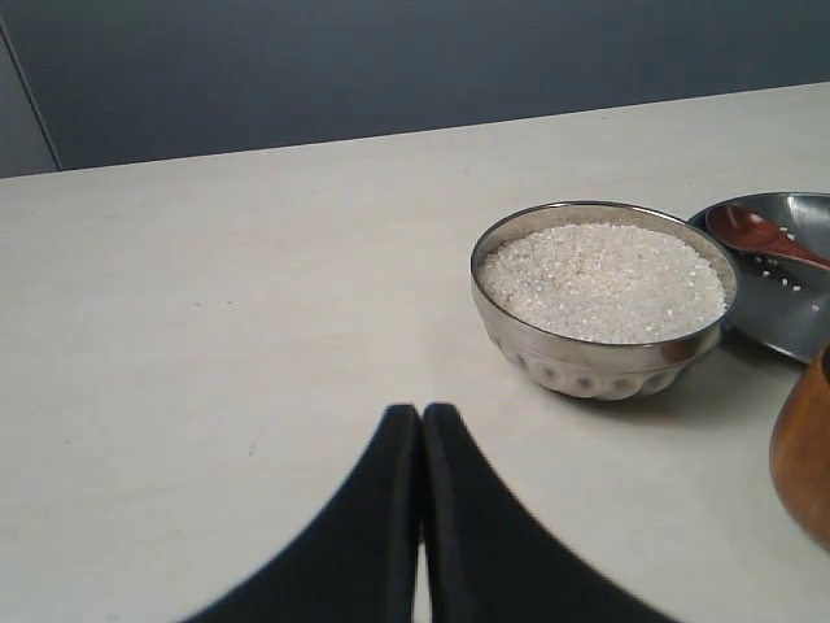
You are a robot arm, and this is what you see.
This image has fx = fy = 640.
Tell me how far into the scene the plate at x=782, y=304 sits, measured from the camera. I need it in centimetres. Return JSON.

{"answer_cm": 39.9}

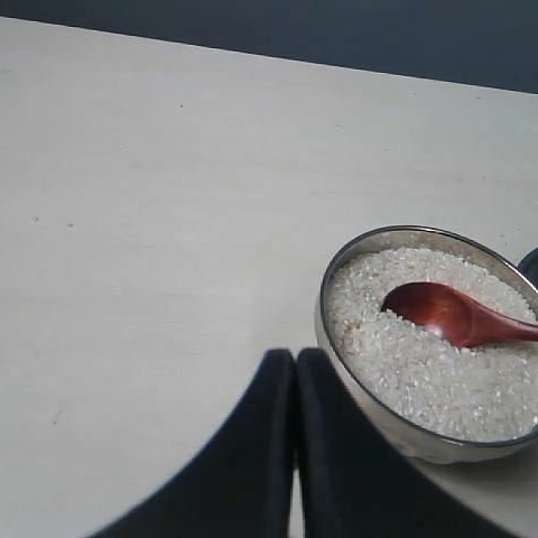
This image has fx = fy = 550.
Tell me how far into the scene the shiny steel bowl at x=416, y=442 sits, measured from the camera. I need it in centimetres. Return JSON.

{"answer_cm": 24.6}

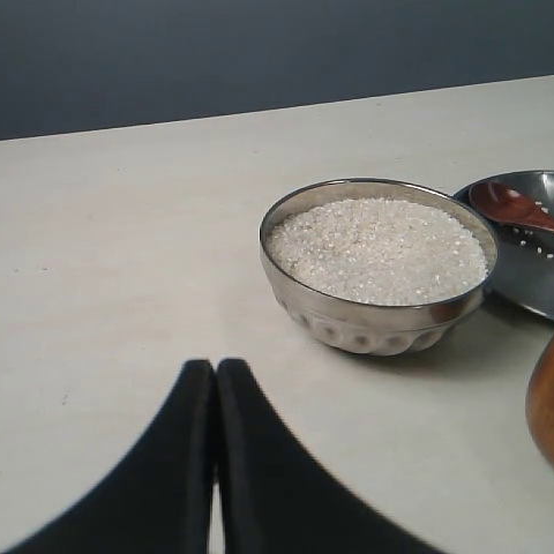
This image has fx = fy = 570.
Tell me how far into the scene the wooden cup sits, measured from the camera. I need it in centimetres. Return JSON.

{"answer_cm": 25.8}

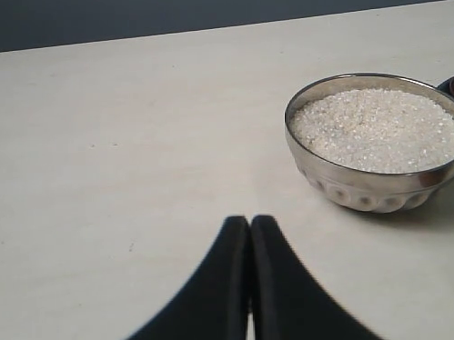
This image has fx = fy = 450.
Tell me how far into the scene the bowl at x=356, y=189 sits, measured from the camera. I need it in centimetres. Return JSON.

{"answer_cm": 29.3}

